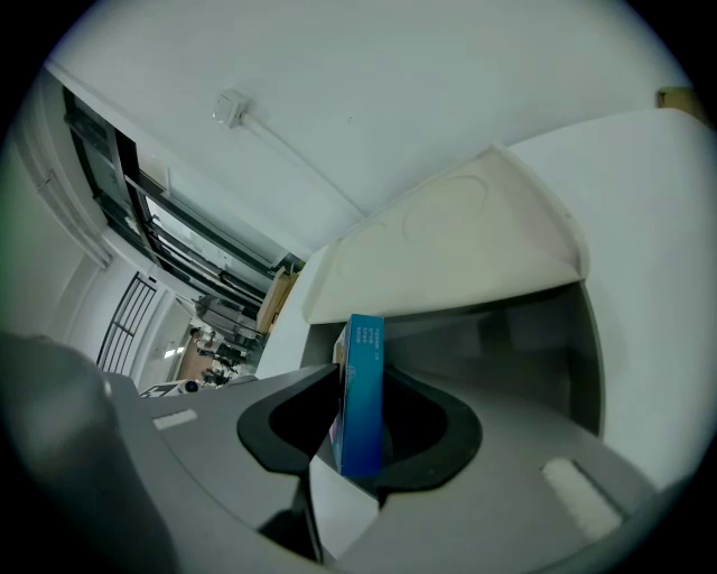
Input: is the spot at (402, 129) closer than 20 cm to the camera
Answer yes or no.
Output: No
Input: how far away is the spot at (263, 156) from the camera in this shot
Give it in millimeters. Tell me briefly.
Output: Seen from the camera, the spot at (263, 156) lies at a depth of 382 mm.
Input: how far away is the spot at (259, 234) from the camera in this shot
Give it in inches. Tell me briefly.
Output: Measured from the camera, the spot at (259, 234) is 47.0 in away.
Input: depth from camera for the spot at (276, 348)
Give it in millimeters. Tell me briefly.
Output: The z-distance from the camera to the spot at (276, 348) is 456 mm.
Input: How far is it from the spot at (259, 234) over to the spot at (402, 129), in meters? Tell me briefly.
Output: Measured point to point, the spot at (259, 234) and the spot at (402, 129) are 1.264 m apart.
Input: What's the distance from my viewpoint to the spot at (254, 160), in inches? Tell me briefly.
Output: The range from the camera to the spot at (254, 160) is 15.5 in.
